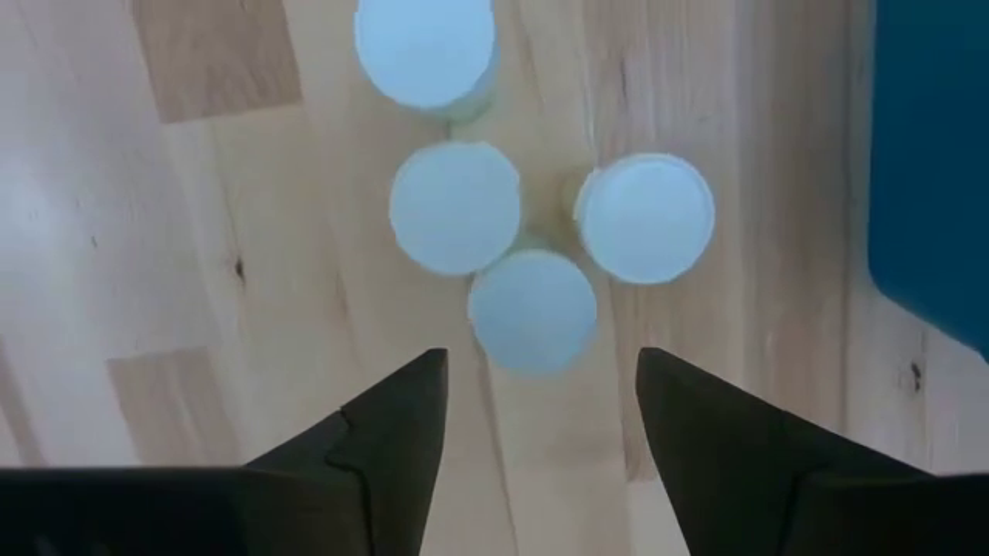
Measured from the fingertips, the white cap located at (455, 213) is 4 centimeters away.
